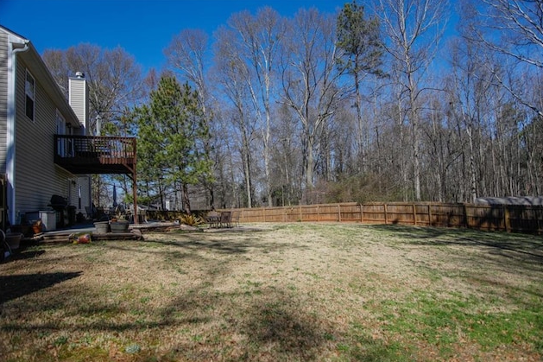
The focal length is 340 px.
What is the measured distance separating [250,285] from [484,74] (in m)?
25.0

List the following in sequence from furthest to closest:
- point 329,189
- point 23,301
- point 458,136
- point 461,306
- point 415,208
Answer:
point 458,136
point 329,189
point 415,208
point 461,306
point 23,301

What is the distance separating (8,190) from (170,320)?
6730 millimetres

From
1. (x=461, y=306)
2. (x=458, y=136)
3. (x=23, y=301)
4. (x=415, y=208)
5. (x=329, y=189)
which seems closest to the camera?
(x=23, y=301)

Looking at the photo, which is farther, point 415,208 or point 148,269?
point 415,208

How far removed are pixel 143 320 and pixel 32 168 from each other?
8.14m

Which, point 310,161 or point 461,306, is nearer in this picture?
point 461,306

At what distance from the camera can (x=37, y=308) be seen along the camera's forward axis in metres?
3.90

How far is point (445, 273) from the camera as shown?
7279 mm

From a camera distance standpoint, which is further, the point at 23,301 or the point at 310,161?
the point at 310,161

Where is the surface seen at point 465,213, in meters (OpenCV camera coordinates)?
(9.64, 1.63, 16.66)

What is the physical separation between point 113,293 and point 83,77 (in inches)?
679

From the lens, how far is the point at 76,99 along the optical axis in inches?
700

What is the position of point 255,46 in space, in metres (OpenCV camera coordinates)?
(-1.40, -11.53, 28.85)

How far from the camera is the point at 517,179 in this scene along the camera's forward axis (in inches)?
1222

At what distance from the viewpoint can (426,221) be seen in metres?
17.8

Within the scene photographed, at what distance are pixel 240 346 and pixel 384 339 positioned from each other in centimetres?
181

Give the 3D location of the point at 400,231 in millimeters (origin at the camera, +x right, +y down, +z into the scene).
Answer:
(5645, 2220, 14647)

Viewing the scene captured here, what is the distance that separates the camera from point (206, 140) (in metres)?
21.3

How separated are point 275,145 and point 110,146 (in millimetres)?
23578

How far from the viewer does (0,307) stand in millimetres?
3839

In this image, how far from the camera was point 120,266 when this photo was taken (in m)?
6.03

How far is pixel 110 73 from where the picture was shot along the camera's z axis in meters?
27.3
